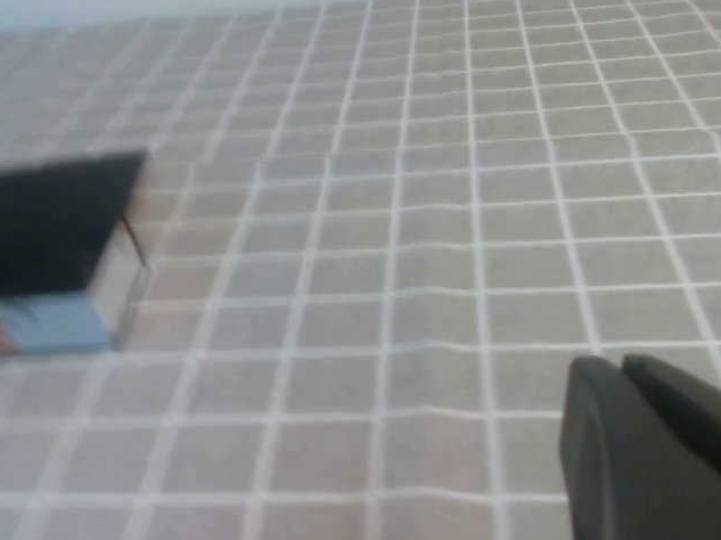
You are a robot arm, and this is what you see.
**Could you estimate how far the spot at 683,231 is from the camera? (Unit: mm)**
Looks like 374 mm.

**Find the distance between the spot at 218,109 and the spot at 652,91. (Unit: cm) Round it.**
I'd say 34 cm.

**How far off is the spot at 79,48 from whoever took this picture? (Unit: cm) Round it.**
The depth is 75 cm.

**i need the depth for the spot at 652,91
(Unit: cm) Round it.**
Depth: 51 cm.

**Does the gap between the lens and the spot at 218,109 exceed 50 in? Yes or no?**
No

